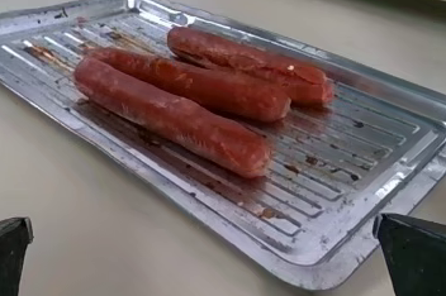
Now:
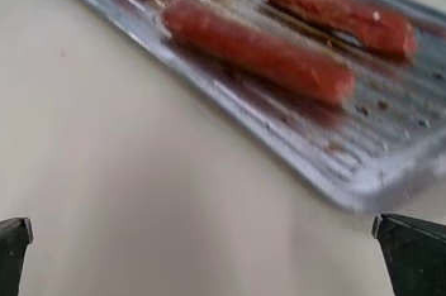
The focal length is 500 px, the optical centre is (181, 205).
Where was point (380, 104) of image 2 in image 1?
[309, 160]
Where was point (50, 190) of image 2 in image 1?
out of view
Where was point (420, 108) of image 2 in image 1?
[348, 160]
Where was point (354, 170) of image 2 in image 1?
[294, 237]
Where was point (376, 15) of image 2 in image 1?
[291, 67]
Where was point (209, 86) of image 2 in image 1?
[125, 155]
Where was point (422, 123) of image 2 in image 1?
[354, 176]
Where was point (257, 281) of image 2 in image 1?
out of view
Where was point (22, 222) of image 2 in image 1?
on the gripper
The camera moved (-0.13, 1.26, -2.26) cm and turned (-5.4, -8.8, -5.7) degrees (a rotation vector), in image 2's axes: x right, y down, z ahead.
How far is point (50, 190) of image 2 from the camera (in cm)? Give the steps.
Match in image 1: out of view, so can't triangulate
Depth: about 16.5 cm
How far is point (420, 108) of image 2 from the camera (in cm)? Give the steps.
Match in image 1: (348, 160)
Lens distortion: small
Corrected for the turn = (348, 160) rotated by (5.4, 8.8, 5.7) degrees = (448, 129)
Disparity in x = 448 - 420 = 28 px
Pixels from centre = 448 - 181 = 267 px
Depth = (focal length * move right - pixels from centre * move ahead) / disparity = (500 * (-0.13) - 267 * (-2.26)) / 28 = (-65 - (-603.42)) / 28 = 538.42 / 28 = 19.2 cm
